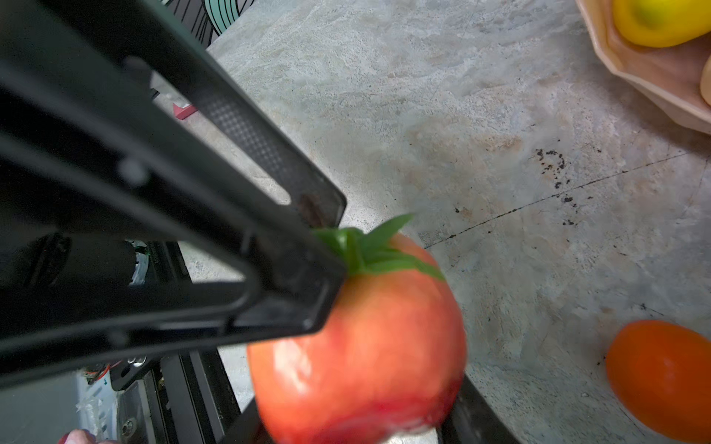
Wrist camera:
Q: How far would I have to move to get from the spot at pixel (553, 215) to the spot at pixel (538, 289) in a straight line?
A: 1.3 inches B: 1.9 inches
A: B
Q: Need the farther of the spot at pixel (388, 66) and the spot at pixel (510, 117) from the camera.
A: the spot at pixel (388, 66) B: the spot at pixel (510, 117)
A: A
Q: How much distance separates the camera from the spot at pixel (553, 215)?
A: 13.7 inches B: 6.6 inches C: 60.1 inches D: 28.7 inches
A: B
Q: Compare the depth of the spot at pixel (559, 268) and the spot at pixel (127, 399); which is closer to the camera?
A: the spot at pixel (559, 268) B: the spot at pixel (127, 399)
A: A
